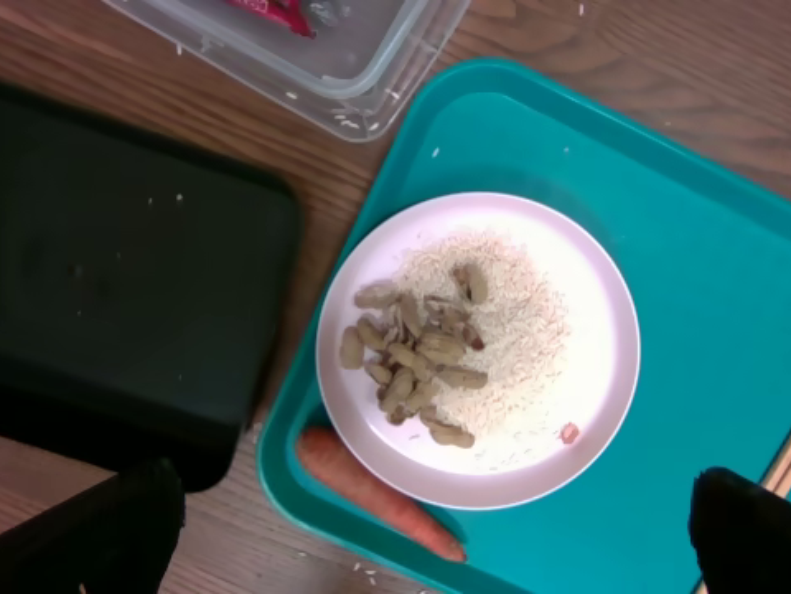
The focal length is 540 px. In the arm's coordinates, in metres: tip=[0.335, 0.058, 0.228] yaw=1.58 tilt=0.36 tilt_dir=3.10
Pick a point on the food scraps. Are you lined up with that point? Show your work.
Food scraps: at (412, 363)
Where the gripper would land: (429, 320)
Gap right in the image ≈ -0.010 m
Gap up in the image ≈ -0.024 m
Image right, in the arm's axes = (cos(yaw), sin(yaw)) = (cos(1.58), sin(1.58)) = (-0.009, 1.000)
Image up, in the arm's axes = (-sin(yaw), cos(yaw)) = (-1.000, -0.009)
Move = gap right × image right + gap up × image up = -0.010 × (-0.009, 1.000) + (-0.024) × (-1.000, -0.009) = (0.024, -0.010) m
New position = tip + move = (0.335, 0.058) + (0.024, -0.010) = (0.359, 0.048) m
Distance to move = √(0.024² + (-0.010)²) = 0.026 m
Lined up (within 0.02 m)? 0.026 ≥ 0.02, so no
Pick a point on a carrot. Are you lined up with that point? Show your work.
Carrot: at (379, 497)
Where the gripper would land: (429, 320)
Gap right in the image ≈ -0.029 m
Gap up in the image ≈ -0.106 m
Image right, in the arm's axes = (cos(yaw), sin(yaw)) = (cos(1.58), sin(1.58)) = (-0.009, 1.000)
Image up, in the arm's axes = (-sin(yaw), cos(yaw)) = (-1.000, -0.009)
Move = gap right × image right + gap up × image up = -0.029 × (-0.009, 1.000) + (-0.106) × (-1.000, -0.009) = (0.106, -0.028) m
New position = tip + move = (0.335, 0.058) + (0.106, -0.028) = (0.441, 0.030) m
Distance to move = √(0.106² + (-0.028)²) = 0.110 m
Lined up (within 0.02 m)? 0.110 ≥ 0.02, so no
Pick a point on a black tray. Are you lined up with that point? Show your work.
Black tray: at (76, 281)
Where the gripper would land: (429, 320)
Gap right in the image ≈ -0.214 m
Gap up in the image ≈ 0.021 m
Image right, in the arm's axes = (cos(yaw), sin(yaw)) = (cos(1.58), sin(1.58)) = (-0.009, 1.000)
Image up, in the arm's axes = (-sin(yaw), cos(yaw)) = (-1.000, -0.009)
Move = gap right × image right + gap up × image up = -0.214 × (-0.009, 1.000) + 0.021 × (-1.000, -0.009) = (-0.019, -0.214) m
New position = tip + move = (0.335, 0.058) + (-0.019, -0.214) = (0.316, -0.156) m
Distance to move = √((-0.019)² + (-0.214)²) = 0.215 m
Lined up (within 0.02 m)? 0.215 ≥ 0.02, so no
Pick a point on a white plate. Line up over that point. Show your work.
White plate: at (602, 388)
Where the gripper would land: (429, 320)
Gap right in the image ≈ 0.104 m
Gap up in the image ≈ -0.041 m
Image right, in the arm's axes = (cos(yaw), sin(yaw)) = (cos(1.58), sin(1.58)) = (-0.009, 1.000)
Image up, in the arm's axes = (-sin(yaw), cos(yaw)) = (-1.000, -0.009)
Move = gap right × image right + gap up × image up = 0.104 × (-0.009, 1.000) + (-0.041) × (-1.000, -0.009) = (0.040, 0.104) m
New position = tip + move = (0.335, 0.058) + (0.040, 0.104) = (0.375, 0.162) m
Distance to move = √(0.040² + 0.104²) = 0.111 m
Lined up before the move (within 0.02 m)? 0.111 ≥ 0.02, so no
